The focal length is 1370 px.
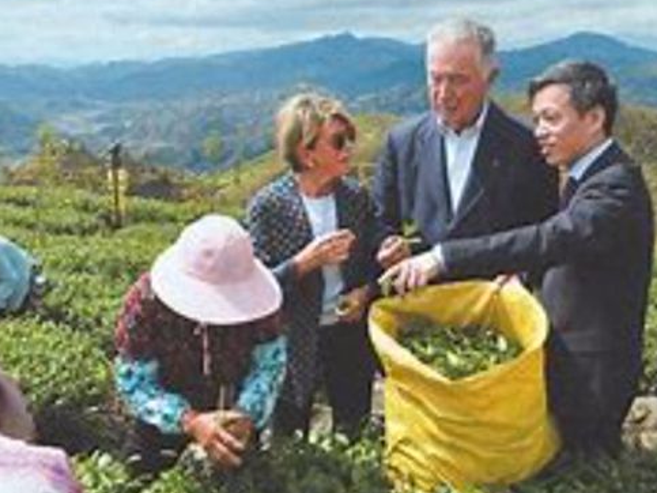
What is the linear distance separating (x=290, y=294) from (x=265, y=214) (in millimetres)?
290

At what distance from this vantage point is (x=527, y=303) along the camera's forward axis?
178 inches

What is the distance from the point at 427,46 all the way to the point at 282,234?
31.7 inches

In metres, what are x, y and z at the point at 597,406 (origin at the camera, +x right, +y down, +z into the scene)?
(0.89, 0.53, 4.55)

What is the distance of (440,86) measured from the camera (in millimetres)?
4638

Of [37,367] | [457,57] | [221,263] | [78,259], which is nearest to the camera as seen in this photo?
[221,263]

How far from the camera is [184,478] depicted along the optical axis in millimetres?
4184

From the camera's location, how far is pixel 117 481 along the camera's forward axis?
4209 millimetres

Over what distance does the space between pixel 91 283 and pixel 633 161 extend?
5434 mm

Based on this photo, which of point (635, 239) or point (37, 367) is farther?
point (37, 367)

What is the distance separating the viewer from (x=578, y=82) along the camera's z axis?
428 cm

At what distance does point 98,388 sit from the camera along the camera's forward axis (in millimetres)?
6489

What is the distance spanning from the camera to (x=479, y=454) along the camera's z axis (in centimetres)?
433

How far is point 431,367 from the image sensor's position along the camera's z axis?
4417mm

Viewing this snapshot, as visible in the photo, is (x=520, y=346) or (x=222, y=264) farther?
(x=520, y=346)

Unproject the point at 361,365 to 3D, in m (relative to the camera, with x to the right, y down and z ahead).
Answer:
(0.12, 0.44, 5.07)

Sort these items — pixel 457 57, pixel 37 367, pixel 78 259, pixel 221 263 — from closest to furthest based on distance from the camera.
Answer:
1. pixel 221 263
2. pixel 457 57
3. pixel 37 367
4. pixel 78 259

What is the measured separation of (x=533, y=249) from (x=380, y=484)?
2.99 ft

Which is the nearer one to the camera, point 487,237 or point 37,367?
point 487,237

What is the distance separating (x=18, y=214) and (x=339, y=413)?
10.8 metres

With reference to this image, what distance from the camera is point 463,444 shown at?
4.31 metres

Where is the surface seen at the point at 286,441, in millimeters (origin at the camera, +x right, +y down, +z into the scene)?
(-144, 669, 4678)

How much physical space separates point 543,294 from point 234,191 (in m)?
49.4
